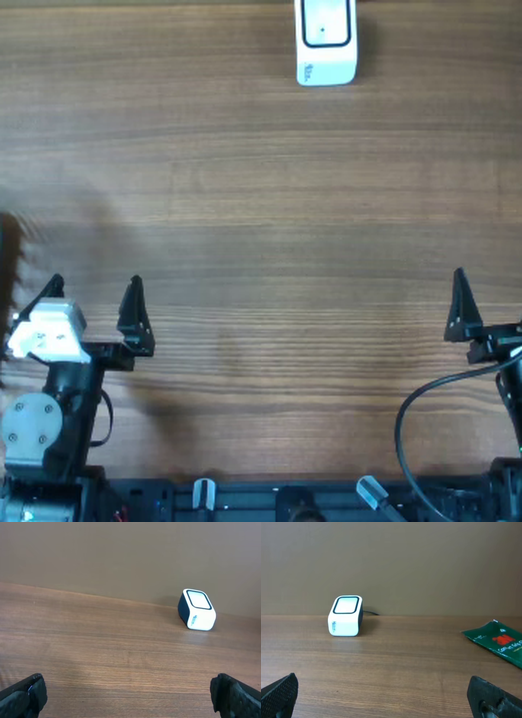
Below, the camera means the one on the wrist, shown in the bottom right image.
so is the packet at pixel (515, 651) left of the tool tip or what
Nope
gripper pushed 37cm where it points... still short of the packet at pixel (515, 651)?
Nope
